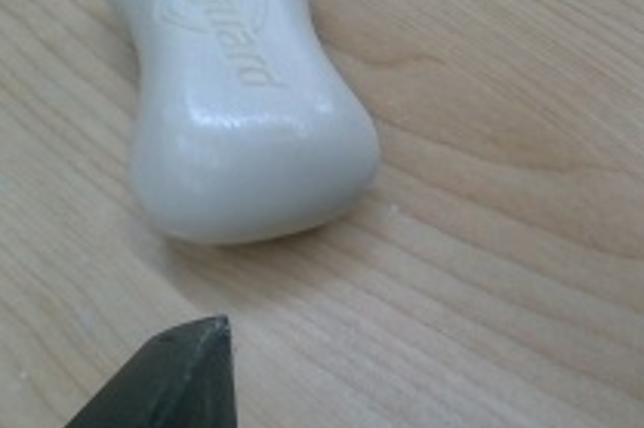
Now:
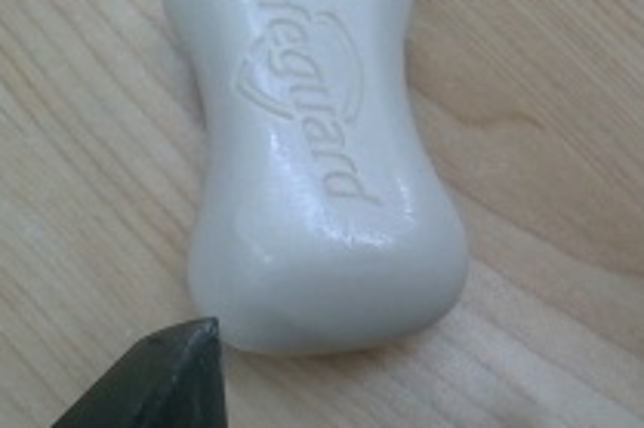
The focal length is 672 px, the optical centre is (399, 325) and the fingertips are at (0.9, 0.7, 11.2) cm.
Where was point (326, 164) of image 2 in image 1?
[239, 63]
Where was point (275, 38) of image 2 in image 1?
out of view
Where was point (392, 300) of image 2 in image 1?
[312, 176]
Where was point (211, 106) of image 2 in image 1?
[139, 39]
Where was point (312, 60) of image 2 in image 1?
out of view
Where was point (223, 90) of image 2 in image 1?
[148, 23]
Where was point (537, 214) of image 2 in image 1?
[447, 128]
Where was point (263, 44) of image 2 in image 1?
out of view
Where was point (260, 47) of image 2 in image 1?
out of view
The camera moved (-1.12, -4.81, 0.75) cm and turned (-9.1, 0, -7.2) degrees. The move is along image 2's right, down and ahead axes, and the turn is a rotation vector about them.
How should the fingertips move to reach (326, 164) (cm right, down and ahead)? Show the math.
Same point in image 1: (239, 63)
Lens distortion: small
Without the rotation = (239, 63) rotated by (9.1, 0, 7.2) degrees = (270, -89)
Shift in y = -89 - 164 = -253 px
Pixels from centre = -89 - 325 = -414 px
Depth = (focal length · move down - pixels from centre · move ahead) / shift = (672 · (-4.81) - (-414) · 0.75) / (-253) = (-3232.32 - (-310.5)) / (-253) = -2921.82 / (-253) = 11.5 cm
Right of the camera = (x - centre x) · depth / focal length = (326 - 399) · 11.5 / 672 = -1.2 cm
Down from the camera = (y - centre y) · depth / focal length = (164 - 325) · 11.5 / 672 = -2.8 cm
From the fingertips = (right, down, depth) - fingertips = (-1.2, -2.8, 11.5) - (0.9, 0.7, 11.2) = (-2.1, -3.5, 0.3) cm
Between the fingers? no
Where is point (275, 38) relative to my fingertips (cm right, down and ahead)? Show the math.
Same point in image 1: out of view, so can't triangulate
Depth by eye ≈ 11.9 cm
Right of the camera = (x - centre x) · depth / focal length = (275 - 399) · 11.9 / 672 = -2.2 cm
Down from the camera = (y - centre y) · depth / focal length = (38 - 325) · 11.9 / 672 = -5.1 cm
From the fingertips = (right, down, depth) - fingertips = (-2.2, -5.1, 11.9) - (0.9, 0.7, 11.2) = (-3.1, -5.8, 0.7) cm
Between the fingers? no
